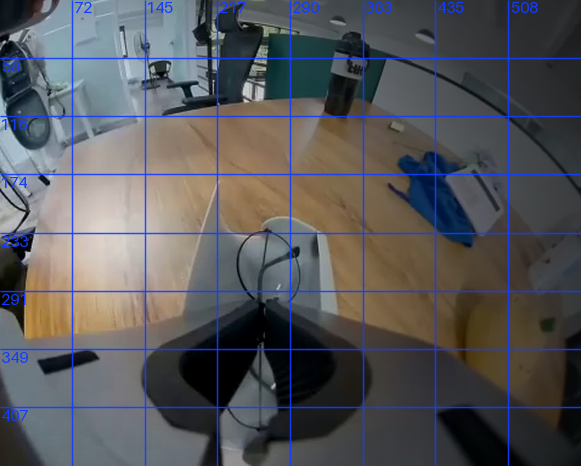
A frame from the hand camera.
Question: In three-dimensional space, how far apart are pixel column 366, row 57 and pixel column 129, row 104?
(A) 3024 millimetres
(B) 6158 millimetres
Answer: (A)

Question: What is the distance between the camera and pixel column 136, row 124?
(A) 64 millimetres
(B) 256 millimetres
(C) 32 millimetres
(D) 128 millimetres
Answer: (B)

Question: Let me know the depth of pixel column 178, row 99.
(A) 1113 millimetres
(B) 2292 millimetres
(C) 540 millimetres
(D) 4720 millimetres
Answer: (B)

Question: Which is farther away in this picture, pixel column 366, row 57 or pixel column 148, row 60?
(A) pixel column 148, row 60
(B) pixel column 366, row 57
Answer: (A)

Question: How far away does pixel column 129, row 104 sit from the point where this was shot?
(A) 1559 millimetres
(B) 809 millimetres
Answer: (A)

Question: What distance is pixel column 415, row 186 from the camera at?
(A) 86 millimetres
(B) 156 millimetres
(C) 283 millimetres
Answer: (C)

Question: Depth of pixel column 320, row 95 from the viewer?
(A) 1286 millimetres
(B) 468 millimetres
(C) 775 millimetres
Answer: (C)

